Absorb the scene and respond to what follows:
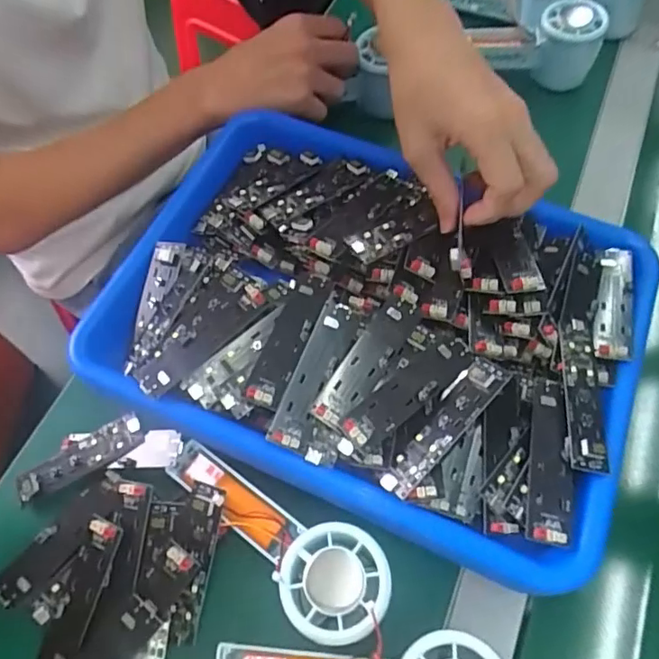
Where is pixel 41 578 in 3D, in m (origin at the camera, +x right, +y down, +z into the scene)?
(-0.172, 0.148, 0.324)

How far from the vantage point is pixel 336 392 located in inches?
12.50

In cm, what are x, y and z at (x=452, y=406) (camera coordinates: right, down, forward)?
(6.9, 4.3, 30.9)

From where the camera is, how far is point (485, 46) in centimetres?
52.3

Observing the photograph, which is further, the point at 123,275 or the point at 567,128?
the point at 567,128

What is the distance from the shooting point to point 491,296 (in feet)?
1.129

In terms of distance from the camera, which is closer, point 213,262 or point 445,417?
point 445,417

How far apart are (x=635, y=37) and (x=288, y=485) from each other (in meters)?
0.580

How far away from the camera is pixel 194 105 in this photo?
1.498 ft

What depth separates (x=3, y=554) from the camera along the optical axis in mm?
336

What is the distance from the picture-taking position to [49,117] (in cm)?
49.5

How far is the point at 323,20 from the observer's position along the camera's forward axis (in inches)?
17.83

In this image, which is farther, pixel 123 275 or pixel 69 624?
pixel 123 275

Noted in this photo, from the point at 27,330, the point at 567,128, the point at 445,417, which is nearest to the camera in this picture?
the point at 445,417

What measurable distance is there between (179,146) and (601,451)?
400mm

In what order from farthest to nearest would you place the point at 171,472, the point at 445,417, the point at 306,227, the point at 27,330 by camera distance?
1. the point at 27,330
2. the point at 306,227
3. the point at 171,472
4. the point at 445,417

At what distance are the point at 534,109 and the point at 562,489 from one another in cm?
43.9

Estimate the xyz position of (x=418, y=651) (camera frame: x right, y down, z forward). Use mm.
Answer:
(44, 161, 273)

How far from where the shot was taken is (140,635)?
306mm

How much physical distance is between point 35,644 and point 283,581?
0.527ft

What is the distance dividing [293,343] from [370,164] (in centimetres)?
16.6

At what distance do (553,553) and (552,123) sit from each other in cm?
47.6

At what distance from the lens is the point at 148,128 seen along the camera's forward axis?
1.506 ft
